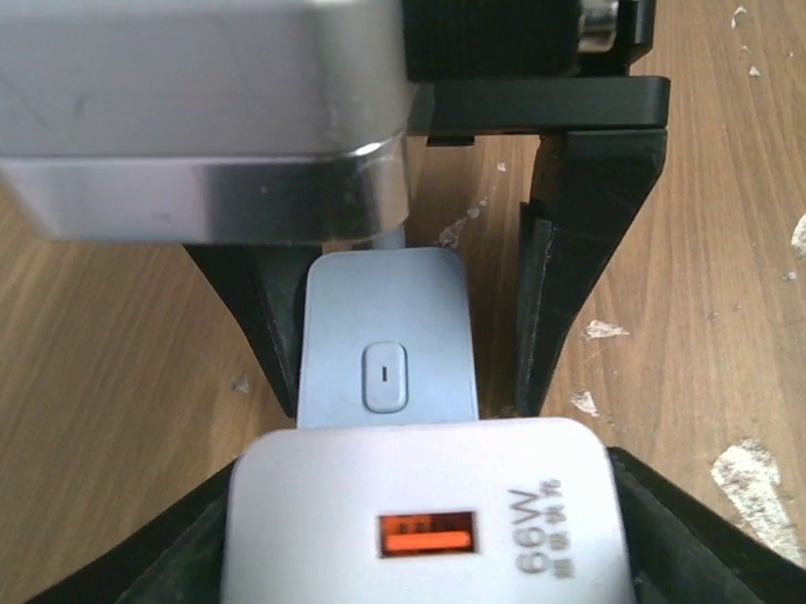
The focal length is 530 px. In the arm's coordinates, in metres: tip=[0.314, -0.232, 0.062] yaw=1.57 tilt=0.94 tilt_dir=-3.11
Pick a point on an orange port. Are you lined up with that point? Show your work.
Orange port: at (433, 533)
Going straight down, the gripper lands at: (433, 483)
Offset right in the image ≈ 0.001 m
Offset up in the image ≈ -0.010 m
Image right, in the arm's axes = (cos(yaw), sin(yaw)) = (cos(1.57), sin(1.57)) = (0.001, 1.000)
Image up, in the arm's axes = (-sin(yaw), cos(yaw)) = (-1.000, 0.001)
Move = offset right * image right + offset up * image up = 0.001 * (0.001, 1.000) + (-0.010) * (-1.000, 0.001) = (0.010, 0.001) m
Goal = tip + move = (0.314, -0.232) + (0.010, 0.001) = (0.324, -0.231) m
Distance to move = sqrt(0.010^2 + 0.001^2) = 0.010 m
Lined up (within 0.02 m)? 0.010 < 0.02, so yes
